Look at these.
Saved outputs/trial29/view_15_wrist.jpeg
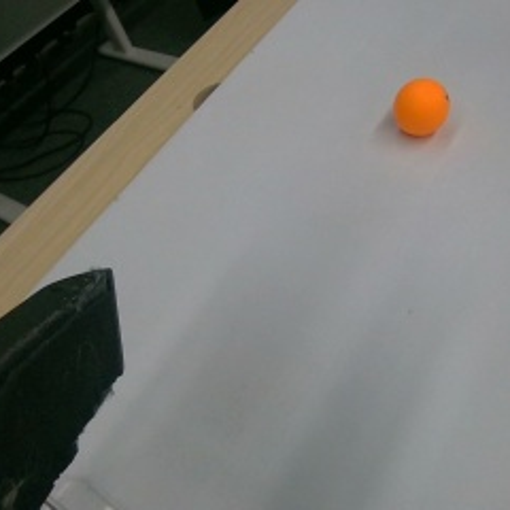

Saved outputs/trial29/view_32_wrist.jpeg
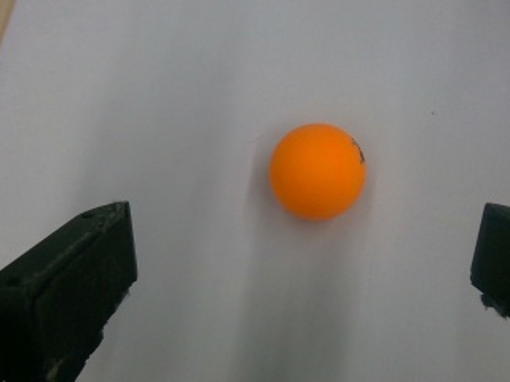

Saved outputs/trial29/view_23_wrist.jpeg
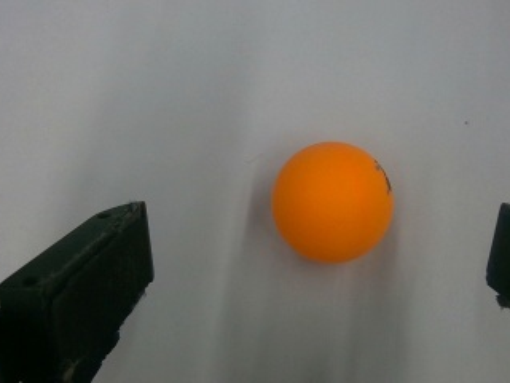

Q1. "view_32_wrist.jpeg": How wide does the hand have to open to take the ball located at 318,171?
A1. 39mm.

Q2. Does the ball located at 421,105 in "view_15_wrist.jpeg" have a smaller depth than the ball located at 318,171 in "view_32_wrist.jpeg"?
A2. No.

